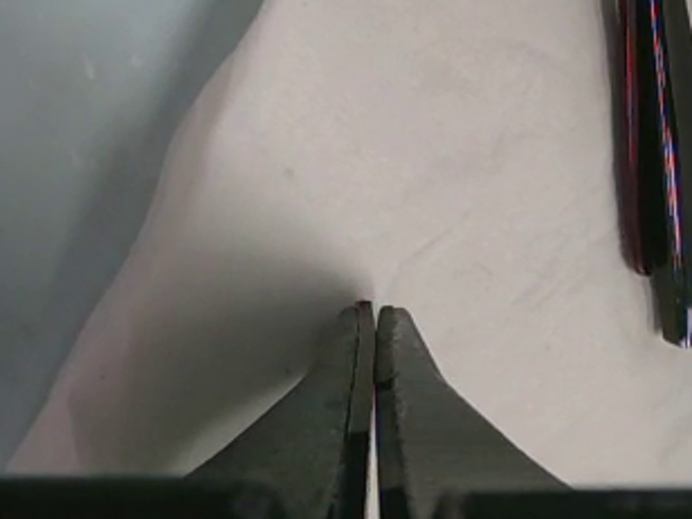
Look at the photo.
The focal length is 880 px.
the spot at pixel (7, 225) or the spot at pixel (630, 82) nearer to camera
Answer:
the spot at pixel (7, 225)
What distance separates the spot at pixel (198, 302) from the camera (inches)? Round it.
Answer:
5 inches
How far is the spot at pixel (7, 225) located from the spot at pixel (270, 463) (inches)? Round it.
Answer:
2 inches
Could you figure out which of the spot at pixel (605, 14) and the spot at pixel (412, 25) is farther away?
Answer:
the spot at pixel (605, 14)
